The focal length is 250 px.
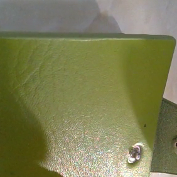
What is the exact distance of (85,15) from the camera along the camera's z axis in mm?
103

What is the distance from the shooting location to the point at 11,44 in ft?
0.213

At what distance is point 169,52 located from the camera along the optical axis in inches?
4.07

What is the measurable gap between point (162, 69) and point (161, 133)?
37 mm

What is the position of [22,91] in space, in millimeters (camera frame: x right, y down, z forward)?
(-18, 1, 70)

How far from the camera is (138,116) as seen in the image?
10.4 cm

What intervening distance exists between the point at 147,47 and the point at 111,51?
18mm

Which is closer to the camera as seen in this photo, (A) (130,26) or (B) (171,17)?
(A) (130,26)

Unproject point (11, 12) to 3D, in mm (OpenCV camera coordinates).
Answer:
(-25, -25, 82)

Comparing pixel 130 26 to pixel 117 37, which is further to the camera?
pixel 130 26

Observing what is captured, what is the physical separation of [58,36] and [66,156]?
0.040 meters

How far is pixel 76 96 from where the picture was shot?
8.2 centimetres

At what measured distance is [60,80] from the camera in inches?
3.01

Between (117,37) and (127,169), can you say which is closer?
(117,37)

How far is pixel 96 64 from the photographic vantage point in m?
0.084

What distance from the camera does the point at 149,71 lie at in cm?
10.0
